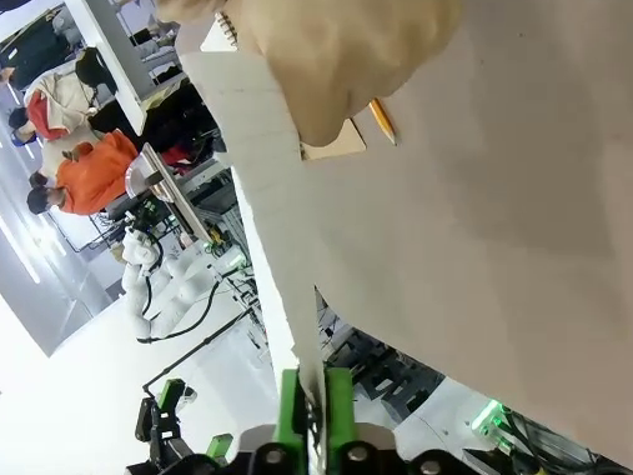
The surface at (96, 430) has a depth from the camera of 3388 millimeters.
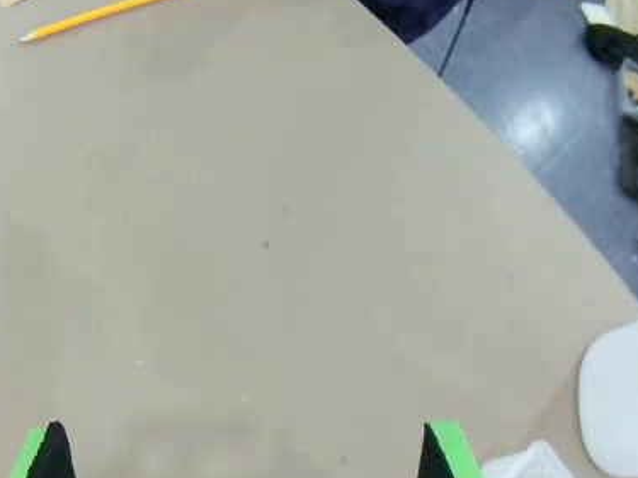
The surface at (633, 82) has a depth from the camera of 1800 millimeters.
